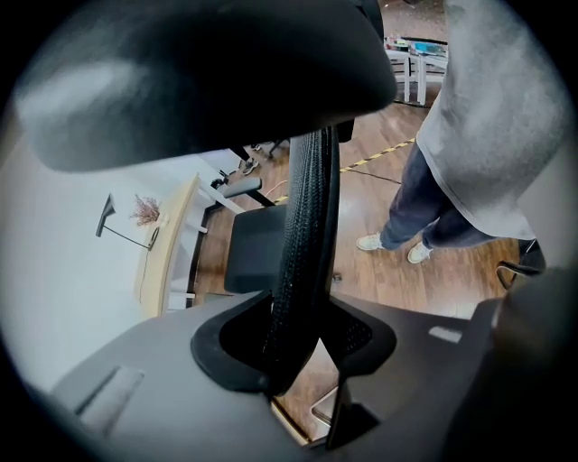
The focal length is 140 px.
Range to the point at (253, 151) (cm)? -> 212
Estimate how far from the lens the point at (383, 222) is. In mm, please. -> 873
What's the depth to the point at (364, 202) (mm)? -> 989
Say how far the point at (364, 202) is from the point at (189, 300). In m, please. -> 2.16
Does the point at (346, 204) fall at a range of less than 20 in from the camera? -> No.
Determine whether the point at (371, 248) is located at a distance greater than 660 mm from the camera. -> Yes.
